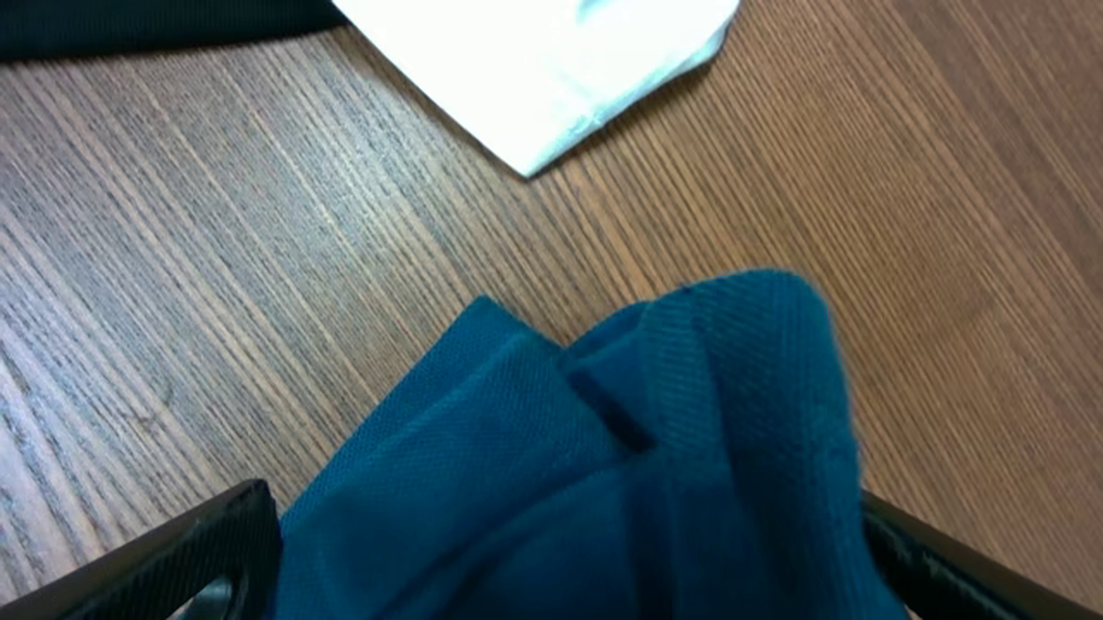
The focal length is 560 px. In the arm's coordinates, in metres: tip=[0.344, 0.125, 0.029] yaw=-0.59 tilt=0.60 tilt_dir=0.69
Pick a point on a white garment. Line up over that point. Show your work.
White garment: pixel (535, 68)
Going straight down, the gripper lands at: (518, 474)
Gap right in the picture ≈ 0.001 m
Gap up in the picture ≈ 0.092 m
Picture right, in the arm's axes = (cos(yaw), sin(yaw)) = (cos(-0.59), sin(-0.59)) = (0.831, -0.556)
Picture up, in the arm's axes = (-sin(yaw), cos(yaw)) = (0.556, 0.831)
Move = gap right × picture right + gap up × picture up = 0.001 × (0.831, -0.556) + 0.092 × (0.556, 0.831) = (0.052, 0.076) m
New position = tip + move = (0.344, 0.125) + (0.052, 0.076) = (0.396, 0.201) m
Length of the move = √(0.052² + 0.076²) = 0.092 m
Lined up already (within 0.02 m)? 0.092 ≥ 0.02, so no
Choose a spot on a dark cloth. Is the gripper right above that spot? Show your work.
Dark cloth: pixel (131, 26)
Going straight down, the gripper lands at: (518, 474)
Gap right in the picture ≈ -0.088 m
Gap up in the picture ≈ 0.100 m
Picture right, in the arm's axes = (cos(yaw), sin(yaw)) = (cos(-0.59), sin(-0.59)) = (0.831, -0.556)
Picture up, in the arm's axes = (-sin(yaw), cos(yaw)) = (0.556, 0.831)
Move = gap right × picture right + gap up × picture up = -0.088 × (0.831, -0.556) + 0.100 × (0.556, 0.831) = (-0.018, 0.132) m
New position = tip + move = (0.344, 0.125) + (-0.018, 0.132) = (0.326, 0.257) m
Length of the move = √((-0.018)² + 0.132²) = 0.133 m
Lined up (within 0.02 m)? 0.133 ≥ 0.02, so no
